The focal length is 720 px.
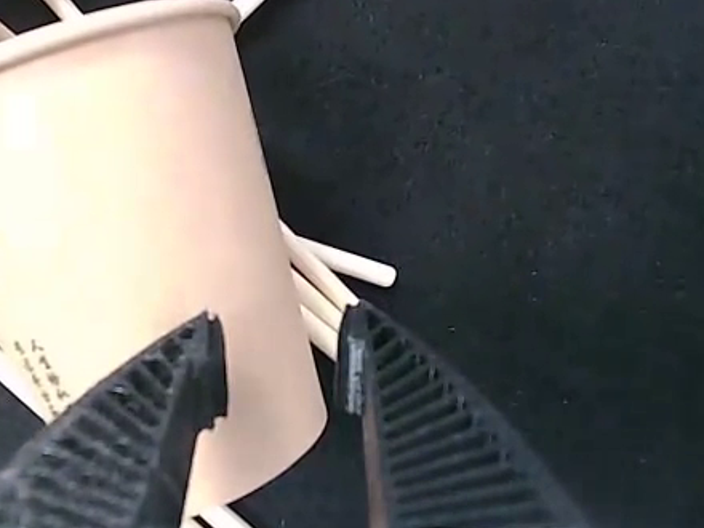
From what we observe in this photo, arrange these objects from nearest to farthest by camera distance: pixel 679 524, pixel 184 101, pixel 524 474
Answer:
pixel 524 474 → pixel 184 101 → pixel 679 524

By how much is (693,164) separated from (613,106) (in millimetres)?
26

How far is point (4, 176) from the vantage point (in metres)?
0.12

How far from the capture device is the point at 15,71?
0.375ft

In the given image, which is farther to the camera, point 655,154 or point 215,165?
point 655,154

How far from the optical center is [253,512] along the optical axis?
0.18m

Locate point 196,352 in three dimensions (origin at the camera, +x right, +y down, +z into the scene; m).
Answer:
(-0.024, 0.014, 0.111)

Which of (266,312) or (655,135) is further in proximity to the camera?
(655,135)

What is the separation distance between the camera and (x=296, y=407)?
150mm

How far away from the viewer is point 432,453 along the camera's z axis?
10.2 centimetres

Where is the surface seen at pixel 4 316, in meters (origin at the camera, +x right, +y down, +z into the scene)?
(-0.065, 0.010, 0.131)

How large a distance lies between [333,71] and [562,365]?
0.10m

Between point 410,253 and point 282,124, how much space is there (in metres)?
0.05

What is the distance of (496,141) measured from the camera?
201mm

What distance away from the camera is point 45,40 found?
11.3 cm

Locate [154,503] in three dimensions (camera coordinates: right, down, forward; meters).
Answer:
(-0.025, 0.030, 0.090)

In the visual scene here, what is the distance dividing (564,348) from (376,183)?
2.55 inches

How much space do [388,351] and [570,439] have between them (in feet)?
0.30

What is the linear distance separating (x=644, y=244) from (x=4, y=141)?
0.525ft

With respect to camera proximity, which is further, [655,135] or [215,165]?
[655,135]

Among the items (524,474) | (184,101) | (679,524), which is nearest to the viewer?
(524,474)

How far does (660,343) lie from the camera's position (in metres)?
0.20

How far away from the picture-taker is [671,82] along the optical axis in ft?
0.68
